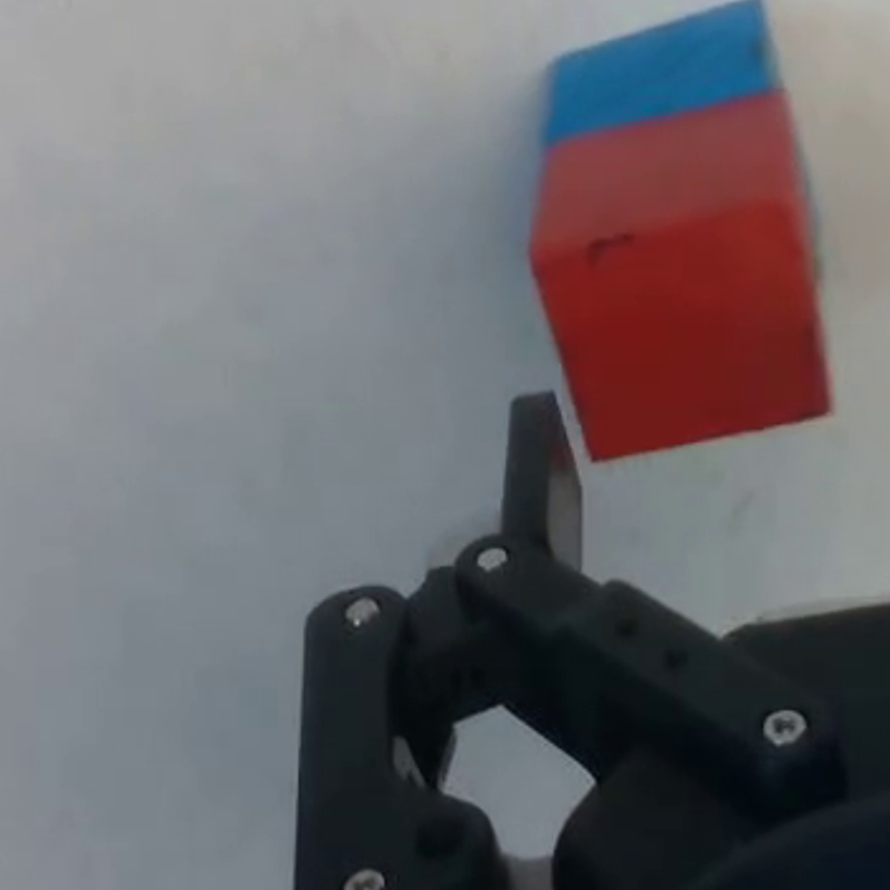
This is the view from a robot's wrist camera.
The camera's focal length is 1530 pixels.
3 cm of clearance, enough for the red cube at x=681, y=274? no
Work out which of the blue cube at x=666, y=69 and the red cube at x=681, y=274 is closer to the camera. the red cube
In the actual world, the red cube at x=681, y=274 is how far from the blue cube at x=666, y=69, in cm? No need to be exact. 7 cm
